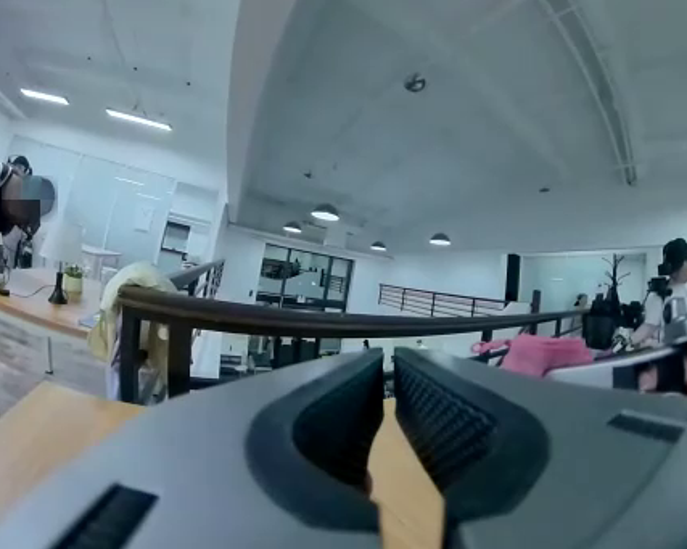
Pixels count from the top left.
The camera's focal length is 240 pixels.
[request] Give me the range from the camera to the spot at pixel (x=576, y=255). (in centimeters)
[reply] Roughly 410 centimetres.
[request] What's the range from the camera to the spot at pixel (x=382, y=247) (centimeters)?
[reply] Depth: 734 centimetres.
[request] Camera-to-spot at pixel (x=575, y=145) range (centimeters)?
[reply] Close to 230 centimetres.
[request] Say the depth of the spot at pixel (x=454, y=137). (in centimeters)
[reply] Maybe 300 centimetres.
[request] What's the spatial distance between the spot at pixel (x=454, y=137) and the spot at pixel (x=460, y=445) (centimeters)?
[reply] The distance is about 395 centimetres.
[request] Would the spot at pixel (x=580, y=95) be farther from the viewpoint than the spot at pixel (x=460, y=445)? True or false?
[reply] True.
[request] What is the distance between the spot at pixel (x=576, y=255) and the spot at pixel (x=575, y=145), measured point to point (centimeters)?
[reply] Estimated: 307 centimetres.
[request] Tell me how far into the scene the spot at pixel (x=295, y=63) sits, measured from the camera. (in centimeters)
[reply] Maybe 226 centimetres.
